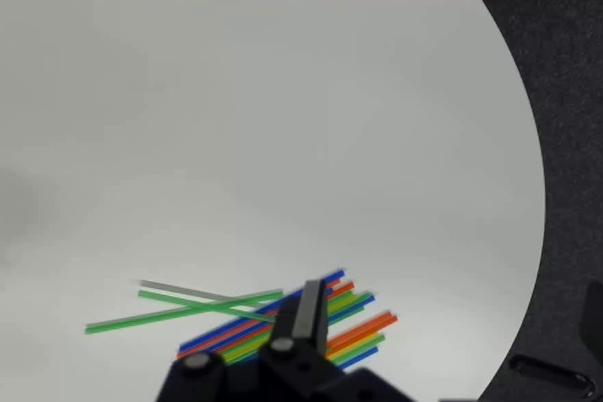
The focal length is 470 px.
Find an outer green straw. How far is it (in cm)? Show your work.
Pixel: (149, 318)
Edges: (84, 330), (282, 294)
Apparent span = sqrt((282 - 84)^2 + (330 - 294)^2) = 201 px
Physical span ≈ 25.0 cm
Distance = focal length * physical span / apparent span = 470 * 25.0 / 201 = 58.5 cm
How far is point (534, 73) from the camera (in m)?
1.191
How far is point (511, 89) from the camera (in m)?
0.574
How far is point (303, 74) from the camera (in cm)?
50.5
